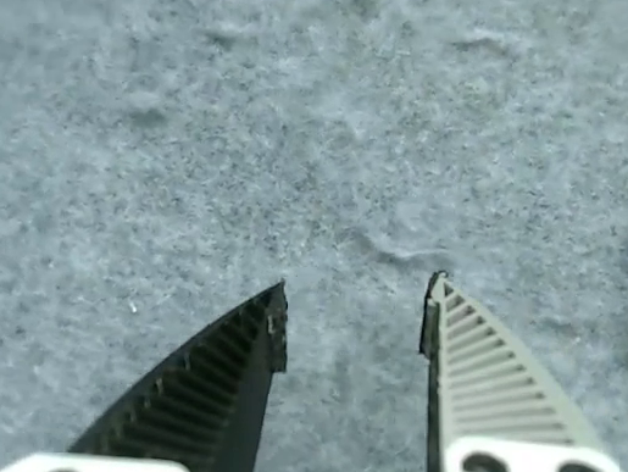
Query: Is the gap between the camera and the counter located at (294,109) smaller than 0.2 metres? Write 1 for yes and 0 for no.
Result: 1
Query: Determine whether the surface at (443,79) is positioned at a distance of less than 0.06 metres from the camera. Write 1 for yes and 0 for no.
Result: 0
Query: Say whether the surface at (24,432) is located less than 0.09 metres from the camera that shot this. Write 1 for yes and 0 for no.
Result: 0
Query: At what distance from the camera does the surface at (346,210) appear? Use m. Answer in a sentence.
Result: Its depth is about 0.138 metres.
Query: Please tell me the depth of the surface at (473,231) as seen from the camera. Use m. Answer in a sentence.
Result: The depth is 0.134 metres.
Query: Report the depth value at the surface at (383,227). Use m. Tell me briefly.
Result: 0.137 metres.
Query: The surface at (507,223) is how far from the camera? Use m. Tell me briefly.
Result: Around 0.133 metres.
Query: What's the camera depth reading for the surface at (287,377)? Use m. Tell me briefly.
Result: Roughly 0.146 metres from the viewpoint.
